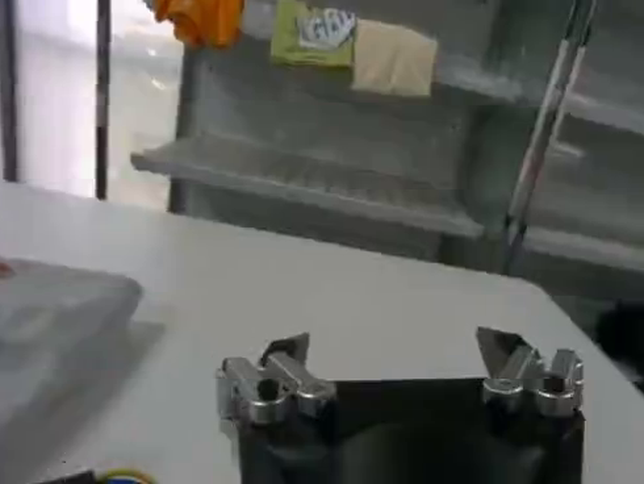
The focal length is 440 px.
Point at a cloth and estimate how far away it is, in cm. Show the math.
Location: (394, 50)
Opposite edges: (355, 54), (432, 64)
Span in the image = sqrt((432 - 355)^2 + (64 - 54)^2) = 78 px
Physical span: about 18.1 cm
Depth = focal length * physical span / span in the image = 440 * 18.1 / 78 = 102.1 cm
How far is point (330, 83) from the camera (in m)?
1.357
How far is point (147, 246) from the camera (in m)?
0.457
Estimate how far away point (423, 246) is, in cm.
152.4
